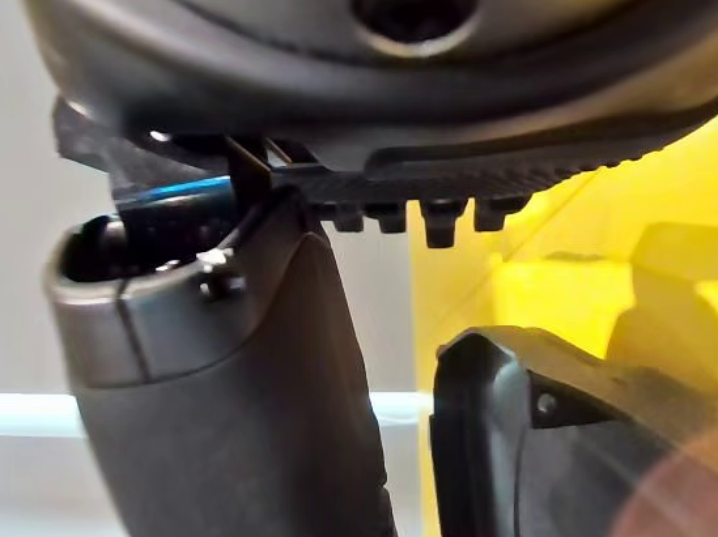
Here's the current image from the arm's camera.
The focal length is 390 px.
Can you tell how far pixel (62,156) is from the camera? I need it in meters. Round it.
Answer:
Around 0.06 m
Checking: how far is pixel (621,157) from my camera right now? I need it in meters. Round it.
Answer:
Around 0.07 m
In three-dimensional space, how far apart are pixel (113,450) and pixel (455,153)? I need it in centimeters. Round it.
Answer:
Around 7 cm
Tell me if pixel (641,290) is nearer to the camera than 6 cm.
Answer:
No
